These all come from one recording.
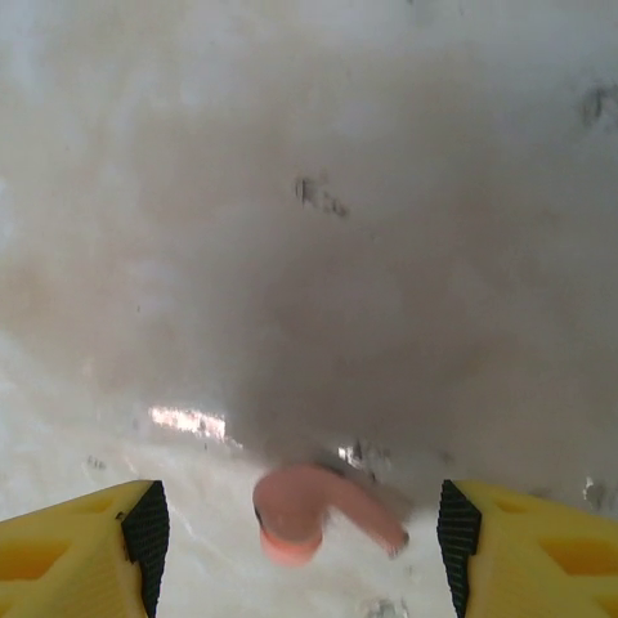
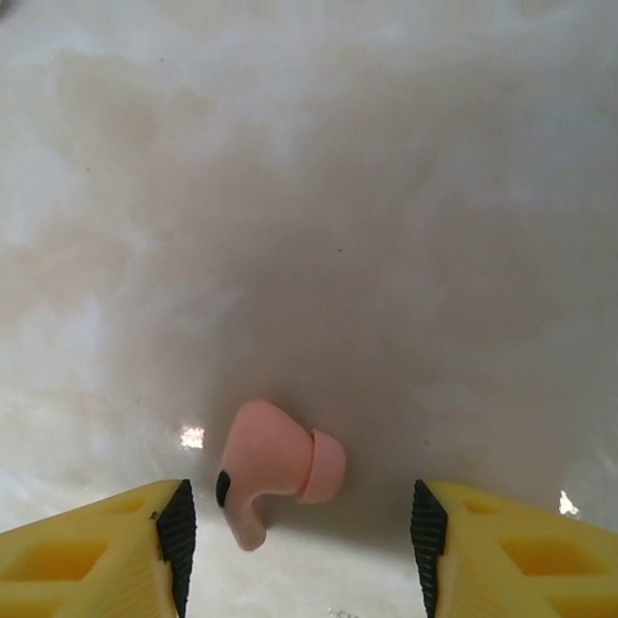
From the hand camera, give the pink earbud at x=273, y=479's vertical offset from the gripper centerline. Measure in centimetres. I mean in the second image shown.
up: 0.6
